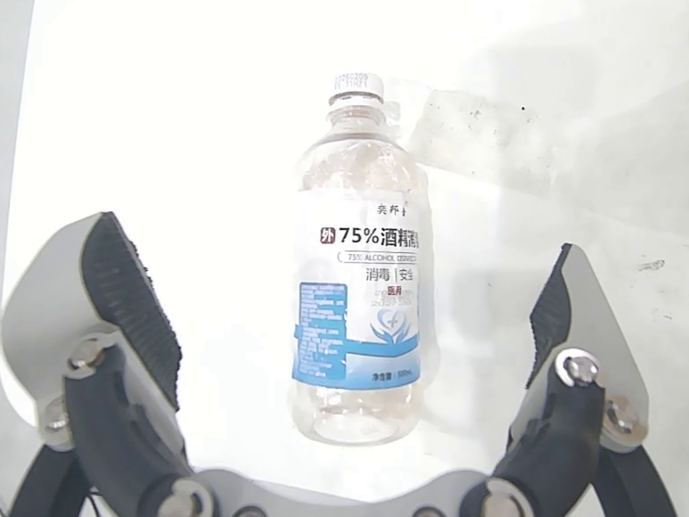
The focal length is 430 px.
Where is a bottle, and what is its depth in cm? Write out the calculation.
Pixel: (361, 281)
Edge pixels: (361, 74), (365, 445)
Size in pixels = √((365 − 361)² + (445 − 74)²) = 371 px
Real size ≈ 17.7 cm
Depth = focal length × real size ÷ size in pixels = 430 × 17.7 ÷ 371 = 20.5 cm
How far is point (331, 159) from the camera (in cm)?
20.0
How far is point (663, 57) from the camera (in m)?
0.221
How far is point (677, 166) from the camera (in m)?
0.217
